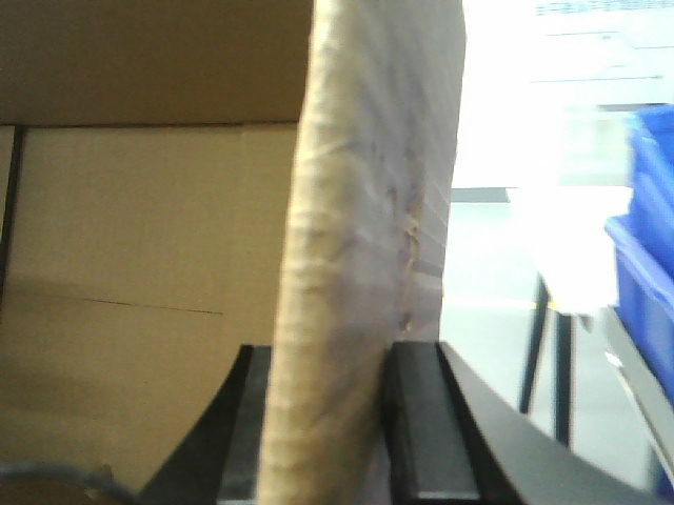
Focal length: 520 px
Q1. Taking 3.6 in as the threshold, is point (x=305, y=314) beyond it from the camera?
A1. No

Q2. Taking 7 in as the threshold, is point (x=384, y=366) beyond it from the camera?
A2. No

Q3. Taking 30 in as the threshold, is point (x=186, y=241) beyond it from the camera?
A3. No

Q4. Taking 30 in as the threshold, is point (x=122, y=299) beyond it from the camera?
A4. No

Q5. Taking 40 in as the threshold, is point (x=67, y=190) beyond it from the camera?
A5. No

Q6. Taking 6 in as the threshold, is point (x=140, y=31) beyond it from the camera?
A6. Yes

